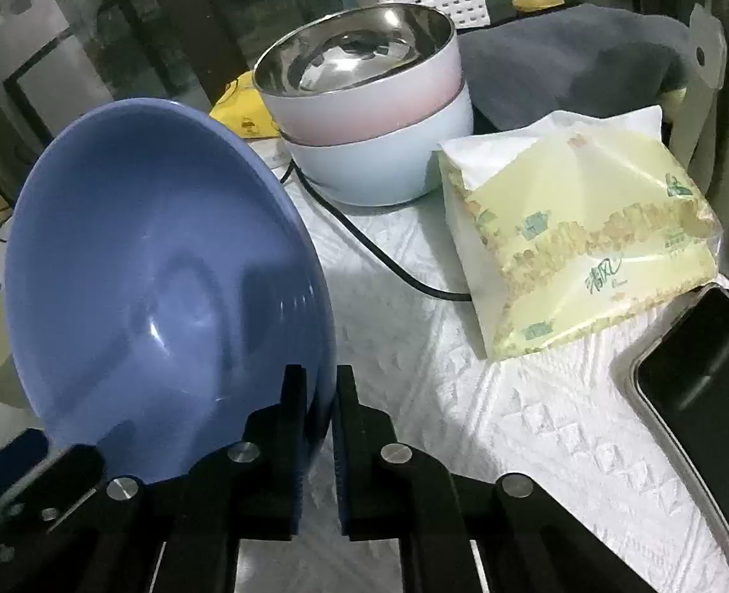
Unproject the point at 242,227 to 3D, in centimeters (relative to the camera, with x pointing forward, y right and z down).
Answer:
(15.6, -5.0, -2.8)

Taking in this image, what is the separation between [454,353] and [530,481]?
4.06 inches

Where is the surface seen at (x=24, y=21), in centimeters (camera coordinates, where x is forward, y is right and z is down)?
(95.4, -155.4, -128.3)

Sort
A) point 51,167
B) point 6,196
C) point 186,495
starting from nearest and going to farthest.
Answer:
point 186,495 < point 51,167 < point 6,196

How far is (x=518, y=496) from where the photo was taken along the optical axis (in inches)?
2.70

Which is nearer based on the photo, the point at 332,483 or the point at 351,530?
the point at 351,530

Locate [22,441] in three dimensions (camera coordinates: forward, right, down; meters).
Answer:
(0.137, -0.174, 0.081)

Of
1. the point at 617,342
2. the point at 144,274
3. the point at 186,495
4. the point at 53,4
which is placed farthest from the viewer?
the point at 53,4

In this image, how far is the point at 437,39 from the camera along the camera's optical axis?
179mm

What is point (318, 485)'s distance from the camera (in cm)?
15.2

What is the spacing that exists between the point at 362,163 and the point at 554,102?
134 millimetres

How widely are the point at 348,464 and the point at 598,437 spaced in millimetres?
110

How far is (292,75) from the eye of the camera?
0.212 meters

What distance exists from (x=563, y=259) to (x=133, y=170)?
17.7 cm

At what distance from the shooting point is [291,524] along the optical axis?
6.7cm

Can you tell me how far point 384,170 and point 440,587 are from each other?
0.183 meters

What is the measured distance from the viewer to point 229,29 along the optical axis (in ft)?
1.252

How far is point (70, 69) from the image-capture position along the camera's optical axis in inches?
50.07

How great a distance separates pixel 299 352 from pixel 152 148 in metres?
0.099

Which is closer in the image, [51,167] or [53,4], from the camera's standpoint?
[51,167]

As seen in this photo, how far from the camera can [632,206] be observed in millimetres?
127

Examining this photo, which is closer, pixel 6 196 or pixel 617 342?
pixel 617 342

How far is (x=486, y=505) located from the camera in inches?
2.85
